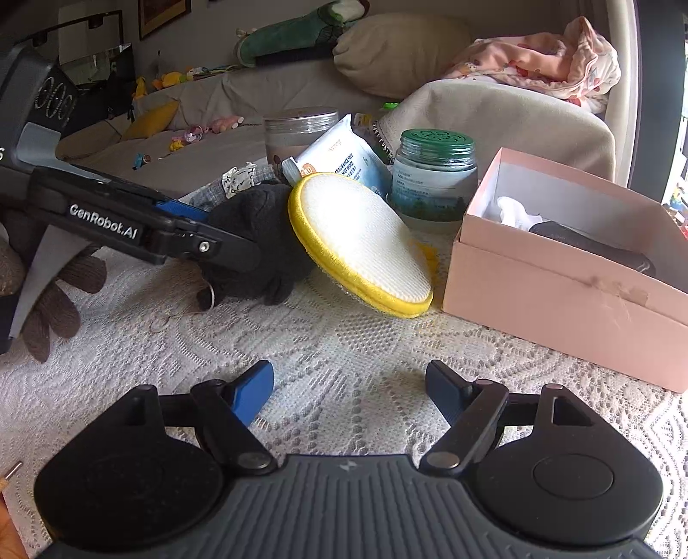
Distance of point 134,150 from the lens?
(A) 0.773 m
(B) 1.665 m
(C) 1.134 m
(C) 1.134 m
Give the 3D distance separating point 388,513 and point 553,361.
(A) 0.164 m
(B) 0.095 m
(A) 0.164 m
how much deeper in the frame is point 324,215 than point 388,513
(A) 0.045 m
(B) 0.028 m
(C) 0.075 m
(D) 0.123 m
(D) 0.123 m
